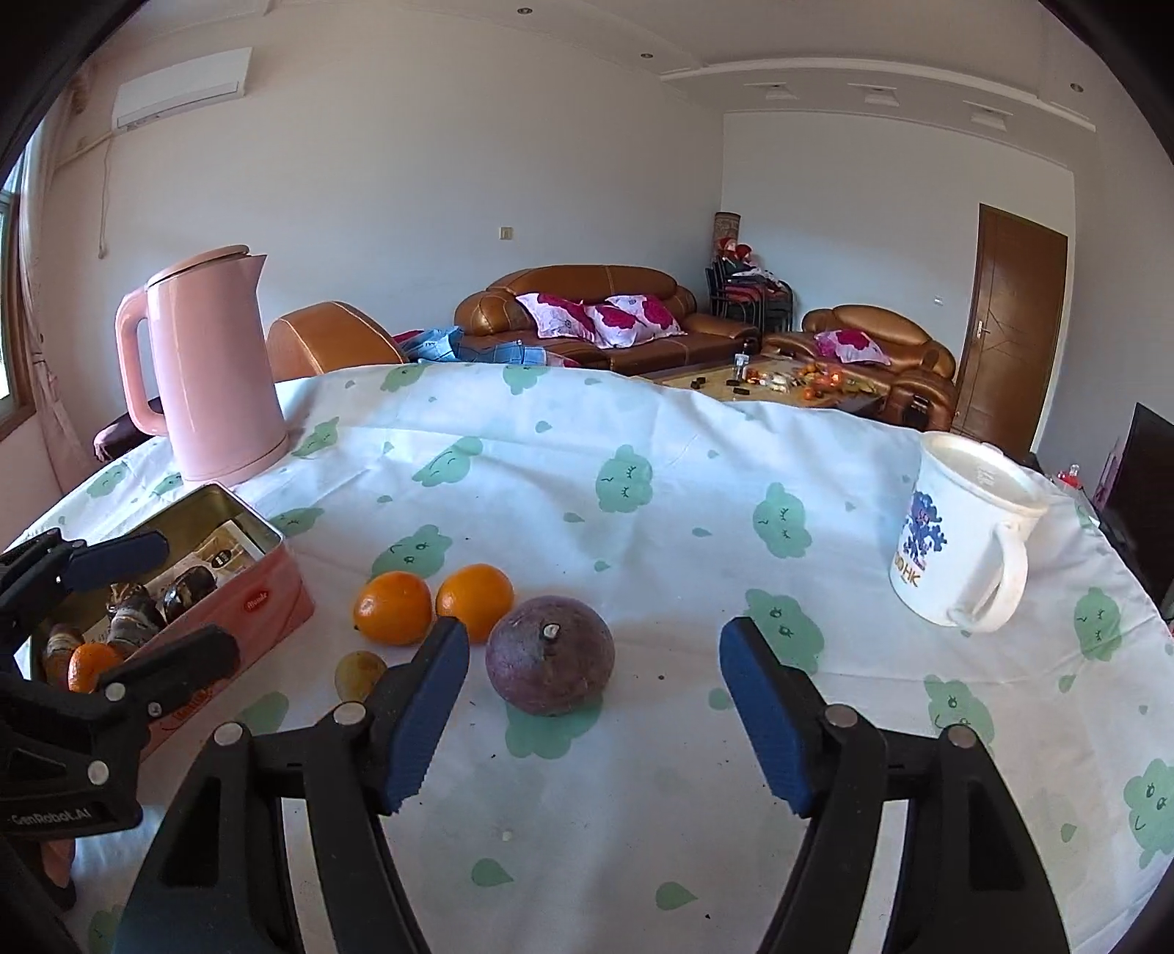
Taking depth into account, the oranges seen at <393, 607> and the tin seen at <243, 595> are eighty-three millimetres apart.
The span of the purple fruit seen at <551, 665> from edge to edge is fifty-one millimetres.
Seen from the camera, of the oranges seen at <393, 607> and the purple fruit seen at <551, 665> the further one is the oranges.
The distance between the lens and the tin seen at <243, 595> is one hundred seventy millimetres.
